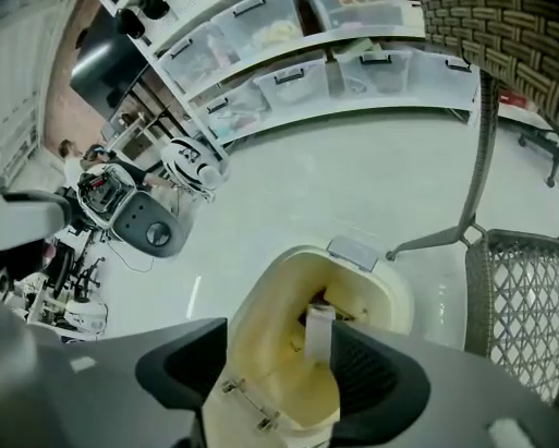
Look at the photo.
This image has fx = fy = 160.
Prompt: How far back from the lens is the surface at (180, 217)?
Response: 48.3 in.

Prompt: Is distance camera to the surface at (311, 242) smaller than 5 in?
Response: No.

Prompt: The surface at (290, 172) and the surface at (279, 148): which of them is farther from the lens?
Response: The surface at (279, 148).

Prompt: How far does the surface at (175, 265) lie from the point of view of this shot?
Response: 38.3 in.

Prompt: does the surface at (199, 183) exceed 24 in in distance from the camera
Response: Yes.

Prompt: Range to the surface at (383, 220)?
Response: 24.9 in.

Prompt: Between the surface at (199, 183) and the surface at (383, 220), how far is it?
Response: 46.4 in.

